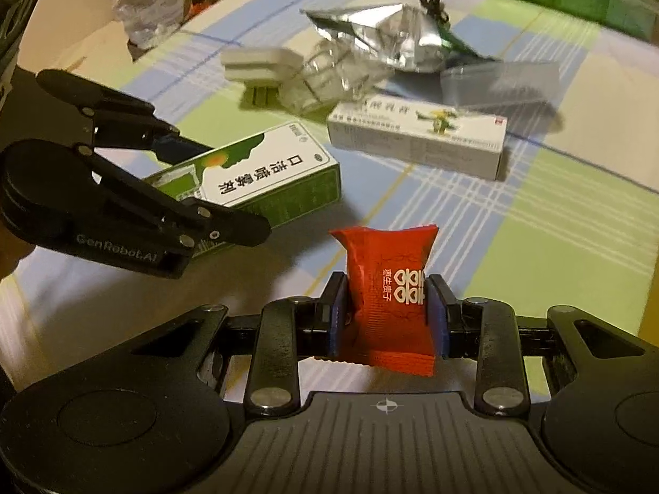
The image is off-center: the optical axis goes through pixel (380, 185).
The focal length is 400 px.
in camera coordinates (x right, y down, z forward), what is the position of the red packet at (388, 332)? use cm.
(0.1, 4.8, 12.8)

